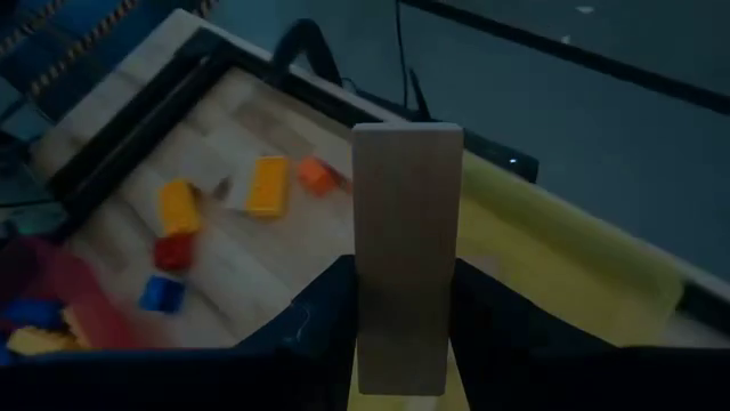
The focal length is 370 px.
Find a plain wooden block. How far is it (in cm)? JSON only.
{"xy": [406, 153], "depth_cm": 8.7}
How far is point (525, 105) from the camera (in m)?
1.375
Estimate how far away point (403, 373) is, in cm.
10.3
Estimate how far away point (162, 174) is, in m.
0.461
